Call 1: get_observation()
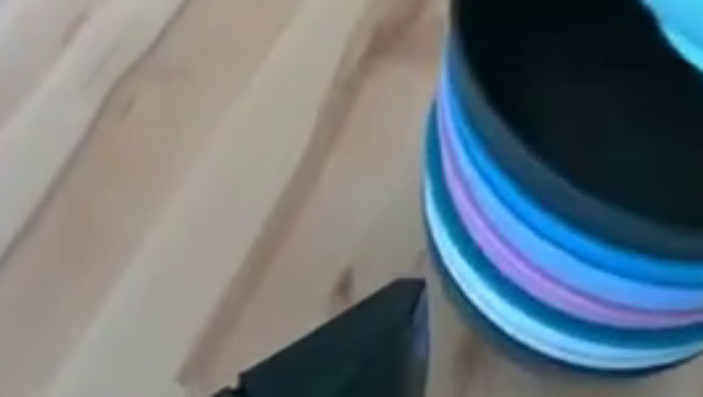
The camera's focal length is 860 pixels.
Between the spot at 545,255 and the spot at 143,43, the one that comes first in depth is the spot at 545,255.
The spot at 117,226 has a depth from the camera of four hundred forty-five millimetres.
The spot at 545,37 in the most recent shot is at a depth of three hundred three millimetres.
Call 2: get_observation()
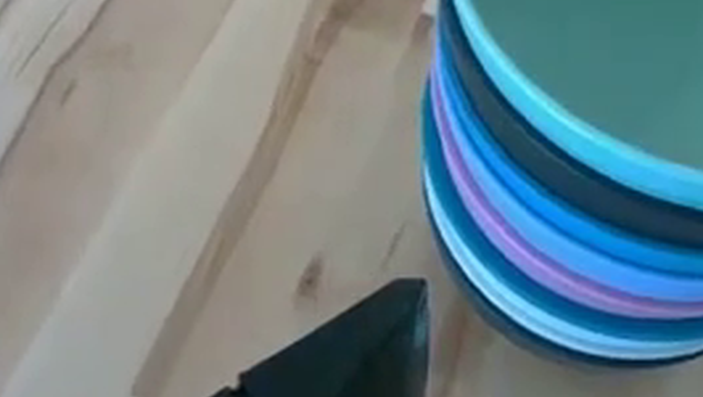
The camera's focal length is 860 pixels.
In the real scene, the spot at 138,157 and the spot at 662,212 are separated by two hundred ninety-four millimetres, point to point.
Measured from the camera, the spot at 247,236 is four hundred ten millimetres away.
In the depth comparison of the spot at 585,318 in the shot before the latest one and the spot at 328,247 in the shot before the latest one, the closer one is the spot at 585,318 in the shot before the latest one.
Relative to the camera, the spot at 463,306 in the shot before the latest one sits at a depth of three hundred fifty-five millimetres.
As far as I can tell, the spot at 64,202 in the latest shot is four hundred seventeen millimetres from the camera.
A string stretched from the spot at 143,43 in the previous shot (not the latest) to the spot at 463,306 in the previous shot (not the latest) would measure two hundred forty-five millimetres.
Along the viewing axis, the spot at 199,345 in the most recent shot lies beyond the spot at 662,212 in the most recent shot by two hundred five millimetres.
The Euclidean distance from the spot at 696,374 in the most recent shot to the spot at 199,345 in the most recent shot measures two hundred twenty-five millimetres.
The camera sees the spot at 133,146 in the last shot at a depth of four hundred twenty-nine millimetres.
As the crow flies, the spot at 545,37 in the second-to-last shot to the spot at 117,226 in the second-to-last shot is two hundred thirty-nine millimetres.
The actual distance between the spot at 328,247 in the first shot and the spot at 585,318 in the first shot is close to one hundred seventy-one millimetres.
